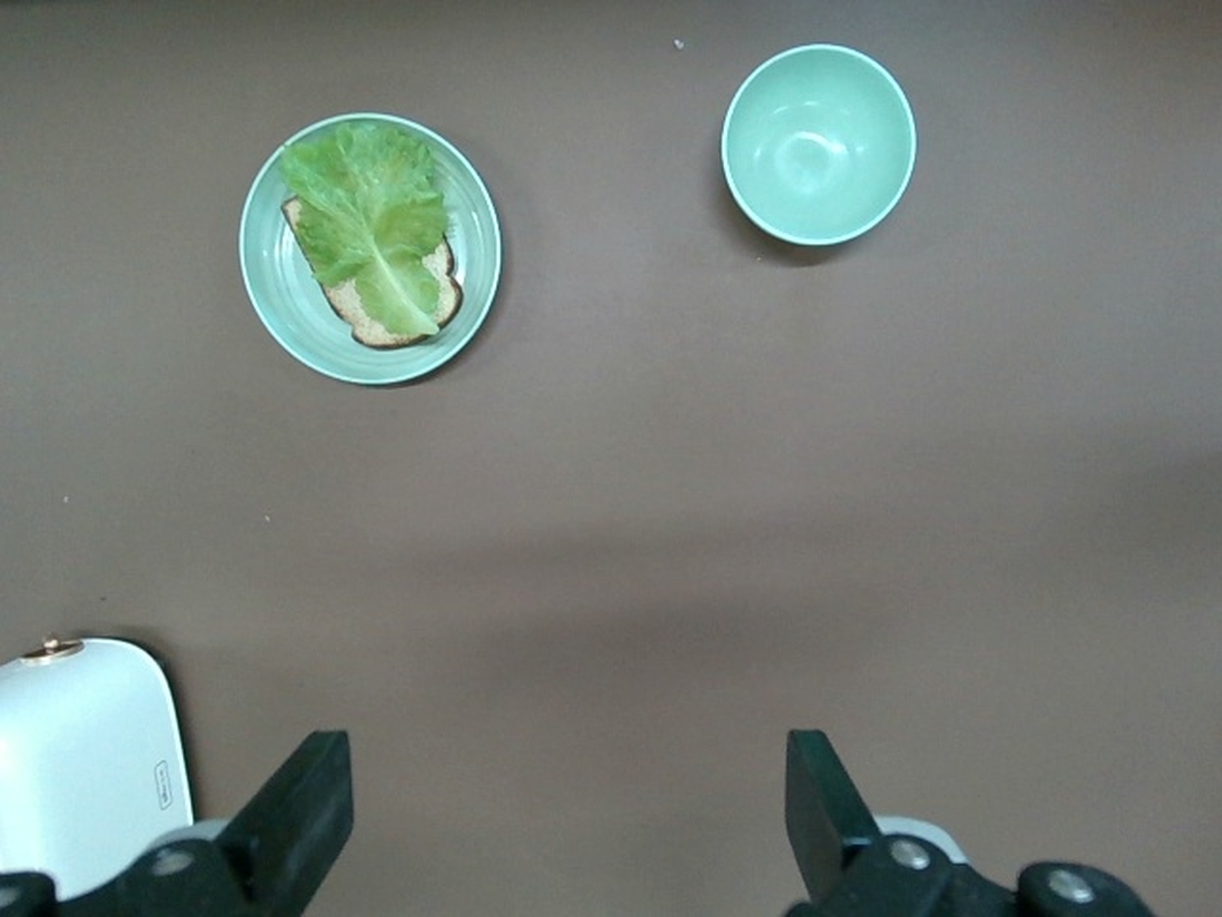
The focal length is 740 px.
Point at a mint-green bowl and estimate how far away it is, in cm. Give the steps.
Location: (816, 146)
Edges: (819, 44), (819, 245)
Apparent size = 245 - 44 = 201 px
True size: about 13.5 cm
Depth = focal length * true size / apparent size = 740 * 13.5 / 201 = 49.7 cm
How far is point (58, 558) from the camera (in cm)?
61.4
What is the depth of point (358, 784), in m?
0.630
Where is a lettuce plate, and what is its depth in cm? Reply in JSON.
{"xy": [371, 247], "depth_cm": 54.3}
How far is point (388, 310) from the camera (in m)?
0.545
